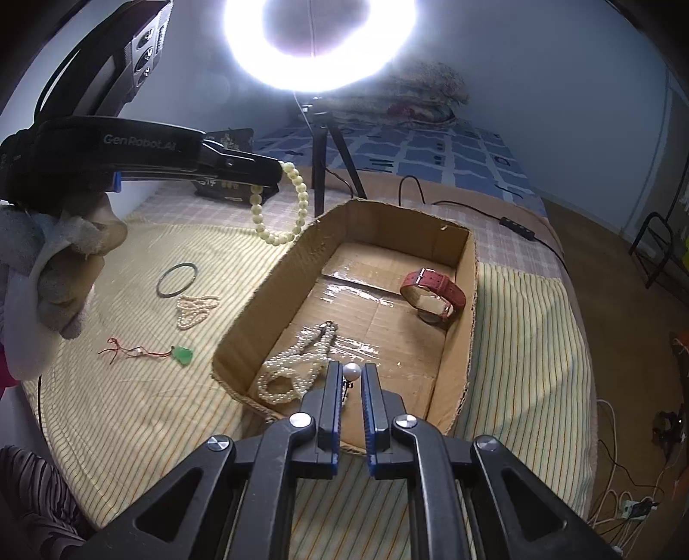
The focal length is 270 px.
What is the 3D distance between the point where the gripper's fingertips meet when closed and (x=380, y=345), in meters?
0.126

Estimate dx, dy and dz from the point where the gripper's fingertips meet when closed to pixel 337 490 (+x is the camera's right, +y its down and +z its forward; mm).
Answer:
(-9, 112, 39)

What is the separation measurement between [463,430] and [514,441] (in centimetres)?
5.5

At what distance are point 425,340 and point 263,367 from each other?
0.158 metres

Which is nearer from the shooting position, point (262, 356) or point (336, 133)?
point (262, 356)

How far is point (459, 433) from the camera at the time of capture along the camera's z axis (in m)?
0.192

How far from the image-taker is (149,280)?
33.0 centimetres

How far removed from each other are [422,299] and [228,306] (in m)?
0.220

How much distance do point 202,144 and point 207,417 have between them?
22.4 cm

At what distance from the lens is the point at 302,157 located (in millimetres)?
637

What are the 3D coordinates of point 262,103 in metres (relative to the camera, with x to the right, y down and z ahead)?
(-0.349, -0.807, 0.824)

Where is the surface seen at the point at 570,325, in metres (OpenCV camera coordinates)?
(0.283, 0.033, 0.247)

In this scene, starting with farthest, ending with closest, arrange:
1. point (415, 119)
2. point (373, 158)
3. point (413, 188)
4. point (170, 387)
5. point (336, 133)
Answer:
point (415, 119) > point (373, 158) > point (413, 188) > point (336, 133) > point (170, 387)

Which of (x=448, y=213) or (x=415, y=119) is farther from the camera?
(x=415, y=119)

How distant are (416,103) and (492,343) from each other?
1.021 m

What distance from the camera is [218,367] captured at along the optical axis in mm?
177

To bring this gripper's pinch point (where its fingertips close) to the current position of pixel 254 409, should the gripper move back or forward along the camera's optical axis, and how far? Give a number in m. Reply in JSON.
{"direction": "forward", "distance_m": 0.030}

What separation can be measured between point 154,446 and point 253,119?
43.03 inches

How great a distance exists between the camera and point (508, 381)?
0.218m

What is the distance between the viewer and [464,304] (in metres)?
0.225

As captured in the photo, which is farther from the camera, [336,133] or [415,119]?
[415,119]

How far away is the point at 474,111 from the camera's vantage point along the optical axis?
107.3 centimetres

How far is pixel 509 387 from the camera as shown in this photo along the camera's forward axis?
0.213 meters

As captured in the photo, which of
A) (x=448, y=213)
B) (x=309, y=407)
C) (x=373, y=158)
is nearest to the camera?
(x=309, y=407)

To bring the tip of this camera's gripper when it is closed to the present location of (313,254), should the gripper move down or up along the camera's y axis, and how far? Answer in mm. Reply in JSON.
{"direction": "up", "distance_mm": 88}

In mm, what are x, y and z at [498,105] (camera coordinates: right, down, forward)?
(833, -1077, 988)

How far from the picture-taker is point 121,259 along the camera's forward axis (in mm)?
369
